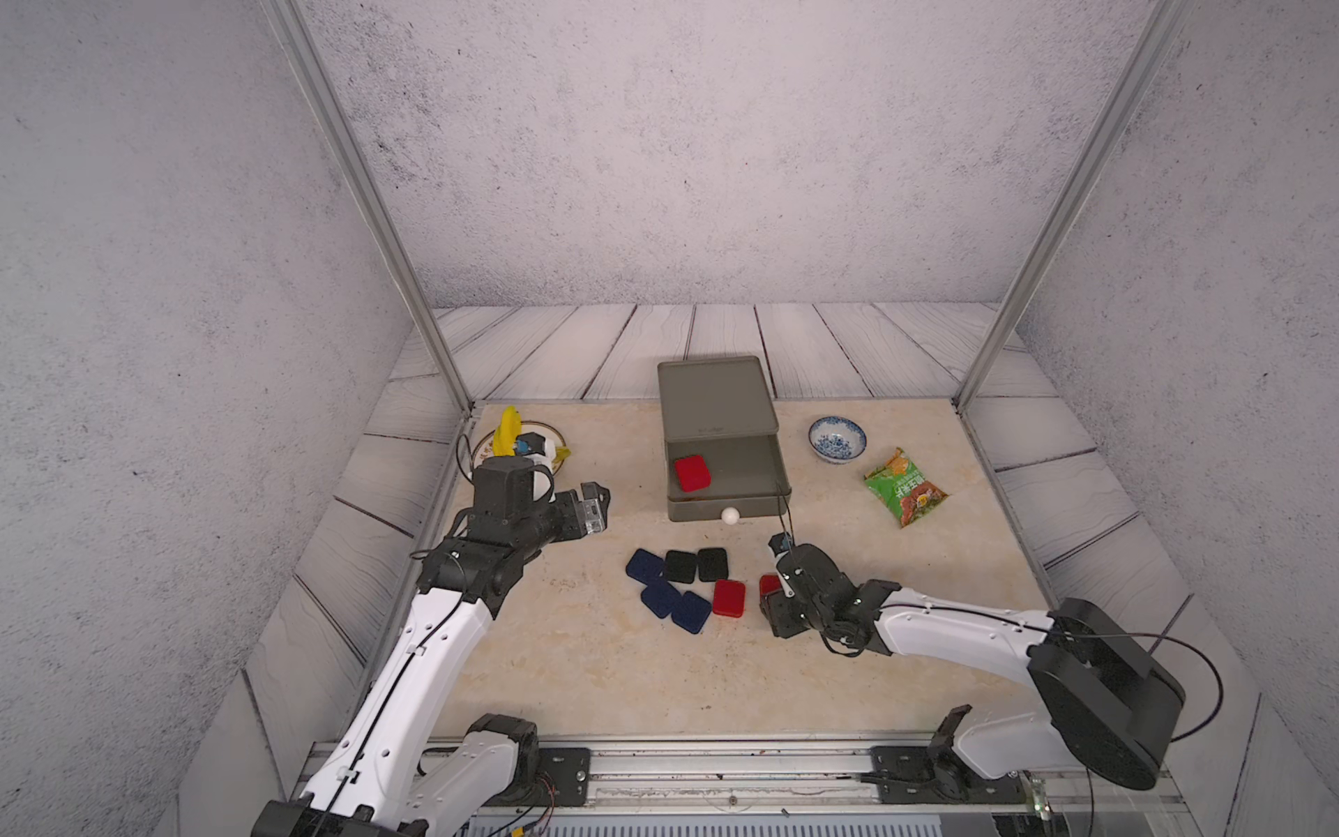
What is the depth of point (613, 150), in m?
0.861
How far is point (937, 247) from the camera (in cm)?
98.6
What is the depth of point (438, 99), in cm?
80.2
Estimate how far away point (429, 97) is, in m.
0.803
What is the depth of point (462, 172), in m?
0.884
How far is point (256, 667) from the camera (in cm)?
67.0
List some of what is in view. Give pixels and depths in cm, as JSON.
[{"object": "green snack packet", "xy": [899, 483], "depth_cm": 101.2}, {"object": "blue white ceramic bowl", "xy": [838, 441], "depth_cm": 113.8}]
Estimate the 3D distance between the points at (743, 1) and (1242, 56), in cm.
61.5
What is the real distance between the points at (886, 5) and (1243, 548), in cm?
83.8
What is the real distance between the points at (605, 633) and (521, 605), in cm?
16.0
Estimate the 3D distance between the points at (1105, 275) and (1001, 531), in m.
0.480
